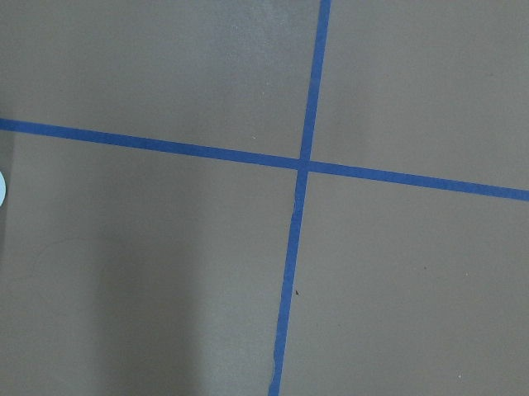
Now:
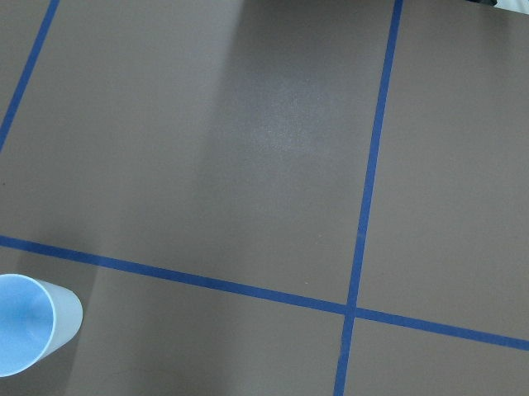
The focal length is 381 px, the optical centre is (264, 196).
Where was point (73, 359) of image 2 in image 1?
[4, 232]
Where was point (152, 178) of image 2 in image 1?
[65, 26]
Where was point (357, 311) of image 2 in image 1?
[311, 165]
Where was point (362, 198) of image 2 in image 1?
[315, 37]
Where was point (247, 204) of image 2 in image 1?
[181, 51]
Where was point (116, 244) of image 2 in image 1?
[32, 106]
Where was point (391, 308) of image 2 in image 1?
[349, 160]
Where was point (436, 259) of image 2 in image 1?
[400, 104]
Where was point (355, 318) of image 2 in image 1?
[309, 173]
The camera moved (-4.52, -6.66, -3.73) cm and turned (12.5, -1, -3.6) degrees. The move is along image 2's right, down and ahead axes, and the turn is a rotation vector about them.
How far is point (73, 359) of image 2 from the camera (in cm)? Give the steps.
In image 1: (4, 232)
Lens distortion: small
Corrected for the turn = (4, 232) rotated by (-12.5, 1, 3.6) degrees = (-1, 301)
Parallax in x = -1 - 73 = -74 px
Pixels from centre = -1 - 264 = -265 px
Depth = (focal length × move right - pixels from centre × move ahead) / parallax = (381 × (-4.52) - (-265) × (-3.73)) / (-74) = (-1722.12 - 988.45) / (-74) = -2710.57 / (-74) = 36.6 cm
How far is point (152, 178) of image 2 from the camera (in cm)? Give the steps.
In image 1: (65, 26)
Lens distortion: small
Corrected for the turn = (65, 26) rotated by (-12.5, 1, 3.6) degrees = (95, 108)
Parallax in y = 108 - 178 = -70 px
Pixels from centre = 108 - 196 = -88 px
Depth = (focal length × move down - pixels from centre × move ahead) / parallax = (381 × (-6.66) - (-88) × (-3.73)) / (-70) = (-2537.46 - 328.24) / (-70) = -2865.7 / (-70) = 40.9 cm
